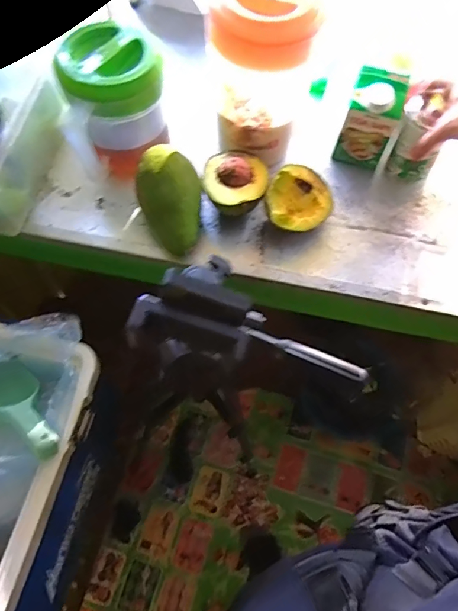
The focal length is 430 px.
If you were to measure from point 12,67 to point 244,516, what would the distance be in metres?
1.195

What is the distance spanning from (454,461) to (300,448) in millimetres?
433

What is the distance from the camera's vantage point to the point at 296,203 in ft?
1.989

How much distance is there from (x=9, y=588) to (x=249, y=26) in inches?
26.97

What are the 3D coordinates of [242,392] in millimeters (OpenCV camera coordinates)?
(41, 270, 1343)

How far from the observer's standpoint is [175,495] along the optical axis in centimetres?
126.4

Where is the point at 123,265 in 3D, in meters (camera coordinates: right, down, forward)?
(-0.152, -0.057, 0.626)

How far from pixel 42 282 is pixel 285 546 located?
988 mm

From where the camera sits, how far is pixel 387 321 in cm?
60.9

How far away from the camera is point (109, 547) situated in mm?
1224

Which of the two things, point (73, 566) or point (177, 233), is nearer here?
point (177, 233)

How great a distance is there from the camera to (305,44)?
497 mm

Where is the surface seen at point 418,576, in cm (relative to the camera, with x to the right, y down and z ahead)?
(17.0, 24.2, 38.9)

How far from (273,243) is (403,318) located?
8.11 inches

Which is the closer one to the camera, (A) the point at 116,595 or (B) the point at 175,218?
(B) the point at 175,218

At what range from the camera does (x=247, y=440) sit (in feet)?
4.353

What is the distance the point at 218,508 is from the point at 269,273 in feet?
3.050

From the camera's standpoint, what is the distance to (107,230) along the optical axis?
612 mm

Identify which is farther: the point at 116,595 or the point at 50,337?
the point at 116,595

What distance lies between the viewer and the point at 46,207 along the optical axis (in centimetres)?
62.0

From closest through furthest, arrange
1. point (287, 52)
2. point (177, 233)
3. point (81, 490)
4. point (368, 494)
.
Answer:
1. point (287, 52)
2. point (177, 233)
3. point (81, 490)
4. point (368, 494)

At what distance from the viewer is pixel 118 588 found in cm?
117.0

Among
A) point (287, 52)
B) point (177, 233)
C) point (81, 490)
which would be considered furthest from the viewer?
point (81, 490)
